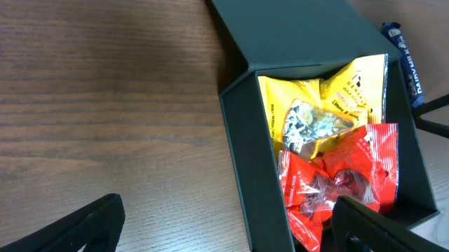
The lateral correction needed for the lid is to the right.
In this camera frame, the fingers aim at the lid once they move up.
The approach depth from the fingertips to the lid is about 7.1 inches.
